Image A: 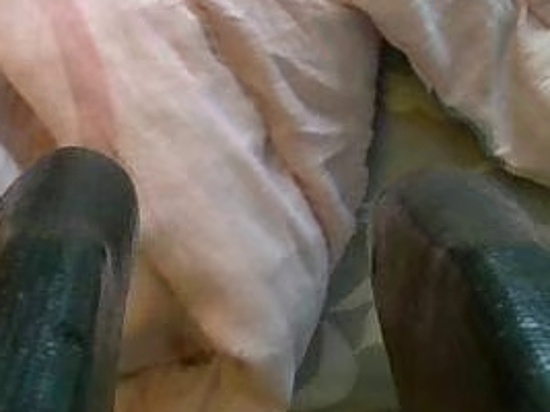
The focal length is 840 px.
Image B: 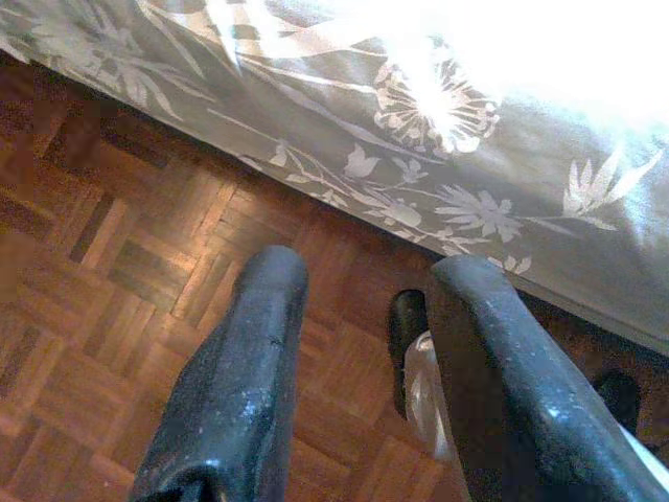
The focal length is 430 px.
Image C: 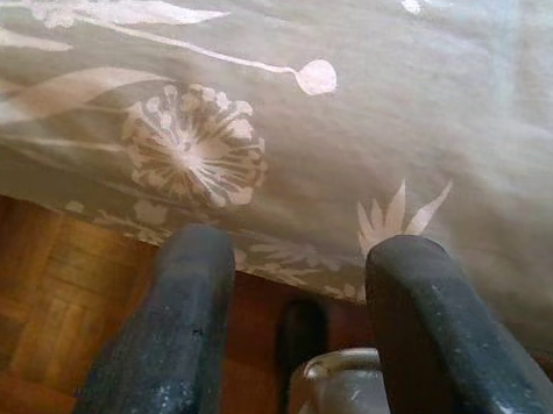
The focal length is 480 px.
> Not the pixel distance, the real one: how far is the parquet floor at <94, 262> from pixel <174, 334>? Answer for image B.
roughly 7.6 in
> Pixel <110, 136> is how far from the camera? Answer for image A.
roughly 8.9 in
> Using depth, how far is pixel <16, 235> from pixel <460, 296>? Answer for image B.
roughly 34.7 in
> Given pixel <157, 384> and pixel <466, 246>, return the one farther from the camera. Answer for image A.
pixel <157, 384>
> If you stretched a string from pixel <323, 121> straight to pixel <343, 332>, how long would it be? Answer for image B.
roughly 17.4 in
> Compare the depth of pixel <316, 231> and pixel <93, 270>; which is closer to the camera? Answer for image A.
pixel <93, 270>
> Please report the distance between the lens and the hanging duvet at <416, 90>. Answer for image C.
roughly 9.9 in
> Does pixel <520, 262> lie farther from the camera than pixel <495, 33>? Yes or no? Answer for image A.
no
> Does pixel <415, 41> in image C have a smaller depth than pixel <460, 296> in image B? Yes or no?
no
